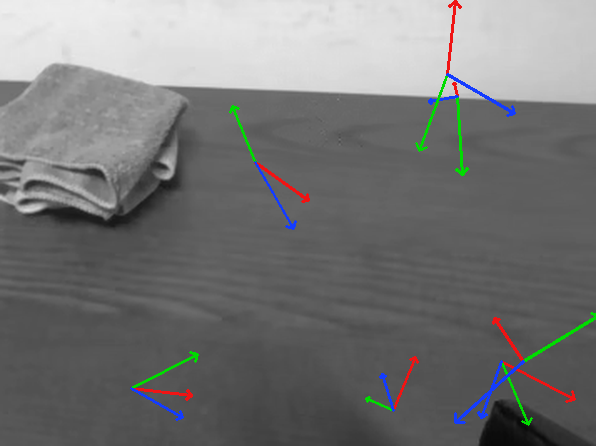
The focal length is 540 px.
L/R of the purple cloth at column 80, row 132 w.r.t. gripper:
left
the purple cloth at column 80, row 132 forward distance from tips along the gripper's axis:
32.0cm
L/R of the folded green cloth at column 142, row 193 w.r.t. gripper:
left
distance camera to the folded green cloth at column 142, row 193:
41.0cm
